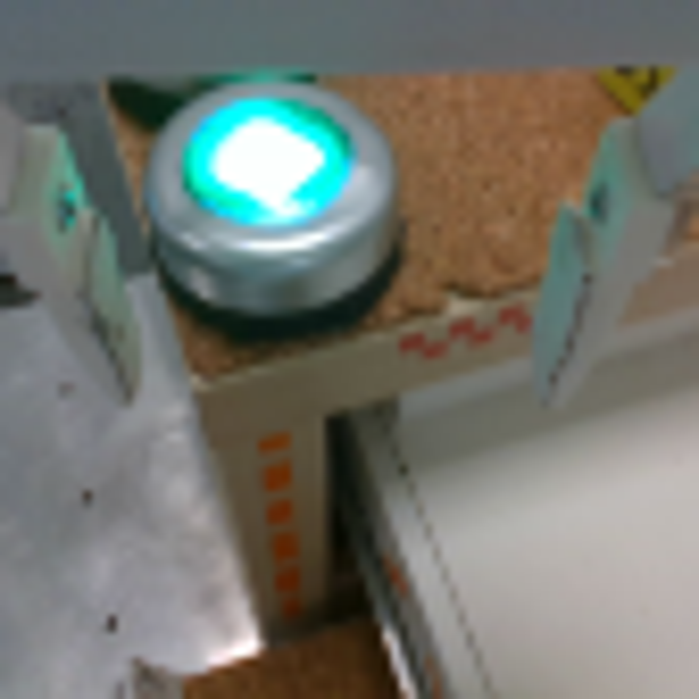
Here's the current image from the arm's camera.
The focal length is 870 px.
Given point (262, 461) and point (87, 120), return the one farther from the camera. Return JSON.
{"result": "point (87, 120)"}
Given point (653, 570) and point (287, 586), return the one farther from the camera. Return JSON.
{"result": "point (287, 586)"}
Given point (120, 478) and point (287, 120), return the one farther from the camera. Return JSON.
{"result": "point (120, 478)"}
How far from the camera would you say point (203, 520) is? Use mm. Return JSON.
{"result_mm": 691}
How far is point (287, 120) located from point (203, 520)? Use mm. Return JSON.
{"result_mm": 505}
